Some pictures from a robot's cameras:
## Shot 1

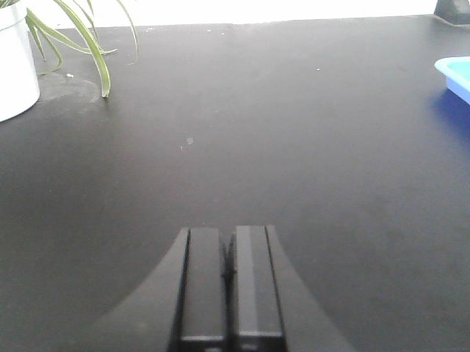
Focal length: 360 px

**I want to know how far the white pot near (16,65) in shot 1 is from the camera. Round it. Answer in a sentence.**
The white pot near (16,65) in shot 1 is at a depth of 0.46 m.

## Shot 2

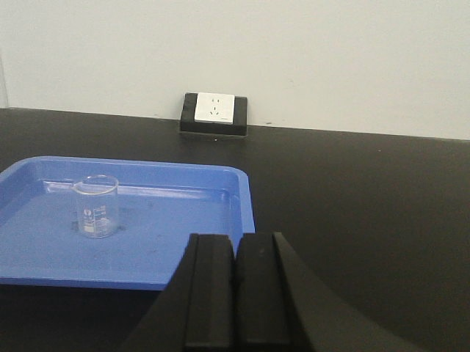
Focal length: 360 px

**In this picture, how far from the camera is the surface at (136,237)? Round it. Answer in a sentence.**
The surface at (136,237) appears at a camera distance of 0.43 m.

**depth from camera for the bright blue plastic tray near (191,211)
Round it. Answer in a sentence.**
The distance from the camera to the bright blue plastic tray near (191,211) is 0.50 m.

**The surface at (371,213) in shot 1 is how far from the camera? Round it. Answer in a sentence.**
Measured from the camera, the surface at (371,213) in shot 1 is 0.31 m away.

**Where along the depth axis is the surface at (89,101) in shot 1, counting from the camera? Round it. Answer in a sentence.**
The surface at (89,101) in shot 1 is at a depth of 0.50 m.

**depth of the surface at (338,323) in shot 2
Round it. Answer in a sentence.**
From where the picture was taken, the surface at (338,323) in shot 2 is about 0.07 m away.

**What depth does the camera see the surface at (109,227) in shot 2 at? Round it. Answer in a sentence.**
The distance between the lens and the surface at (109,227) in shot 2 is 0.42 m.

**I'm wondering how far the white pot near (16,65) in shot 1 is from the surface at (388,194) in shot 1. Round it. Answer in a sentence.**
Measured in 3D, the distance from the surface at (388,194) in shot 1 to the white pot near (16,65) in shot 1 is 0.46 m.

